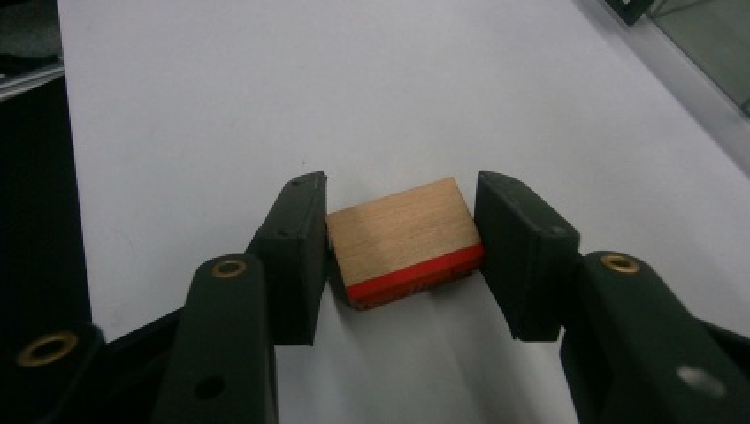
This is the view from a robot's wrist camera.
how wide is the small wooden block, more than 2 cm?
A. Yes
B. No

A

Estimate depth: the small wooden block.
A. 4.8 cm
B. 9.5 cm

B

